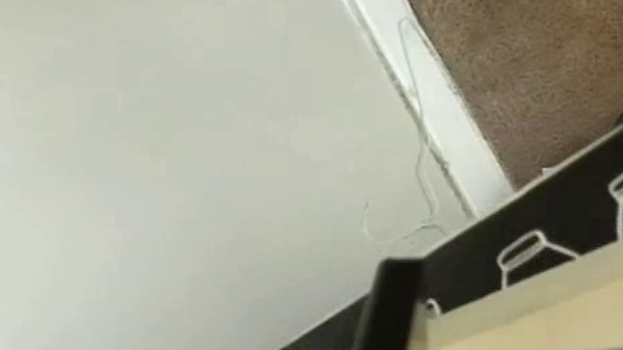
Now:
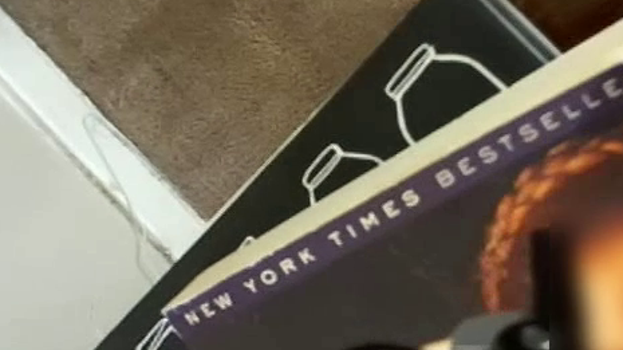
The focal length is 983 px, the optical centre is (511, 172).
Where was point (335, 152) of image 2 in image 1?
[538, 239]
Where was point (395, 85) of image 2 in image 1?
[622, 185]
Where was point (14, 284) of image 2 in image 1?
[303, 167]
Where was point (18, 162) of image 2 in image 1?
[333, 52]
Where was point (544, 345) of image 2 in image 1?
on the gripper
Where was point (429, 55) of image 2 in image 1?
out of view
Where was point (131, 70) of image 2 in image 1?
out of view
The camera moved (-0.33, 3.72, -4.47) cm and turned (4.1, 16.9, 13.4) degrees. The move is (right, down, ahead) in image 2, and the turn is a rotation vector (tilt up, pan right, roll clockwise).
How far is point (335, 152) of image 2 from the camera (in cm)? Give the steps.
In image 1: (538, 239)
Lens distortion: small
Without the rotation = (538, 239) rotated by (-4.1, -16.9, -13.4) degrees = (268, 340)
Parallax in y = 340 − 152 = 188 px
Pixels from centre = 340 − 172 = 168 px
Depth = (focal length × move down − pixels from centre × move ahead) / parallax = (983 × 3.72 − 168 × (-4.47)) / 188 = (3656.76 − (-750.96)) / 188 = 4407.72 / 188 = 23.4 cm
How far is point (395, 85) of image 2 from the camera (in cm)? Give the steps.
In image 1: (622, 185)
Lens distortion: small
Without the rotation = (622, 185) rotated by (-4.1, -16.9, -13.4) degrees = (340, 264)
Parallax in y = 264 − 85 = 179 px
Pixels from centre = 264 − 172 = 92 px
Depth = (focal length × move down − pixels from centre × move ahead) / parallax = (983 × 3.72 − 92 × (-4.47)) / 179 = (3656.76 − (-411.24)) / 179 = 4068 / 179 = 22.7 cm
